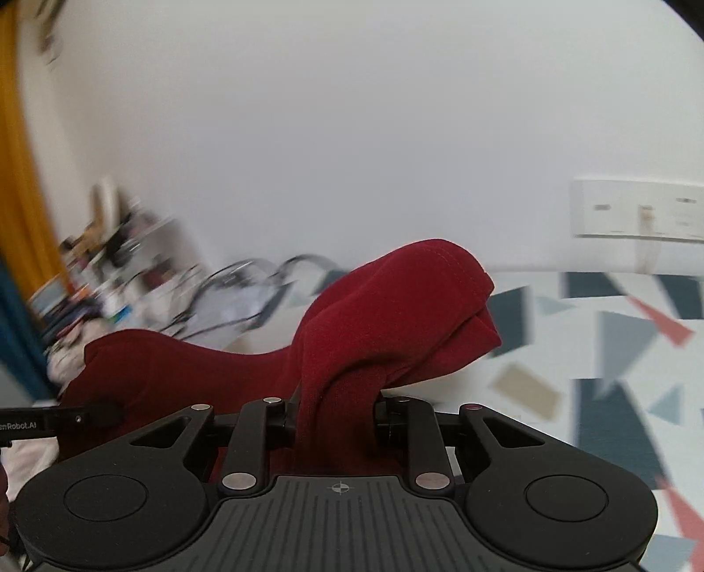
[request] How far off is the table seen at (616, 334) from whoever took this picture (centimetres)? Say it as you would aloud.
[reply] Thirty-two centimetres
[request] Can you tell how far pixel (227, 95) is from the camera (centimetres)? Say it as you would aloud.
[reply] Fifty-four centimetres
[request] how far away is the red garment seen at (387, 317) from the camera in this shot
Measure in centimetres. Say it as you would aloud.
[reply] Eleven centimetres
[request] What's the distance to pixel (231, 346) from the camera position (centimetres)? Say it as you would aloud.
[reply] Fifty-eight centimetres
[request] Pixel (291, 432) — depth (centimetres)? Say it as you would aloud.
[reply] Nine centimetres
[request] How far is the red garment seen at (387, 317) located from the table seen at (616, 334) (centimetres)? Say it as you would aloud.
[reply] Forty-one centimetres
